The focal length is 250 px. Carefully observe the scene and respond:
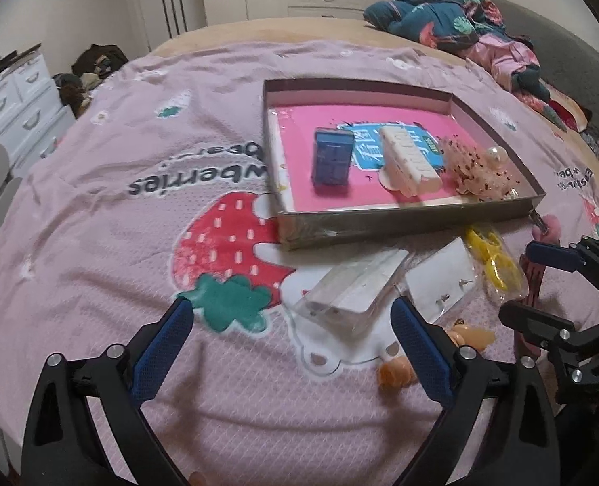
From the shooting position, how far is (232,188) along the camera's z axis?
0.668 feet

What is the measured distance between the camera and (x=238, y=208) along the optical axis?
0.633 ft

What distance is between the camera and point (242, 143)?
23.0cm

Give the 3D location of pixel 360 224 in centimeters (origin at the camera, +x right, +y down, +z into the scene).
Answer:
(4.0, -1.2, 15.8)

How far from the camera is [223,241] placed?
0.572 feet

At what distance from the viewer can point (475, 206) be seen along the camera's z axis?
15.9cm

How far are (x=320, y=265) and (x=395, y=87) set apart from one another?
29.6 centimetres

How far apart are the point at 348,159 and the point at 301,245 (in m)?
0.078

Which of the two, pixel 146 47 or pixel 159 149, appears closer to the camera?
pixel 159 149

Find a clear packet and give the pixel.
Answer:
[351,294]

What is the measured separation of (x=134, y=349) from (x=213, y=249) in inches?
4.30

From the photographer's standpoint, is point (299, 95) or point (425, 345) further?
point (299, 95)

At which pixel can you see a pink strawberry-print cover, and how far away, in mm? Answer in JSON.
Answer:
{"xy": [129, 217], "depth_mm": 184}

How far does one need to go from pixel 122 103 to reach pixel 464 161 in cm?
51.4

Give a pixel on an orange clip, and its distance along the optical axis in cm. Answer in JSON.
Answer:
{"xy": [395, 373], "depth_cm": 11.7}

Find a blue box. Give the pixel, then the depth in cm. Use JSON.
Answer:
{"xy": [330, 158], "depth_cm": 18.5}

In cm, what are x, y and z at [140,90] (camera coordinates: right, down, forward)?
(-30.4, -29.2, 33.7)

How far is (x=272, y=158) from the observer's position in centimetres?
21.9

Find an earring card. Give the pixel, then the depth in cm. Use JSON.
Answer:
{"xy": [440, 274], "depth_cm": 14.6}

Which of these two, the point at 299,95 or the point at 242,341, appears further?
the point at 299,95

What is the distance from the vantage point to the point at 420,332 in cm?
8.3

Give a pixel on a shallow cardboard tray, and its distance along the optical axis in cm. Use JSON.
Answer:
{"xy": [371, 222], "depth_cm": 15.8}

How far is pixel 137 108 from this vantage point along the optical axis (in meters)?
0.289
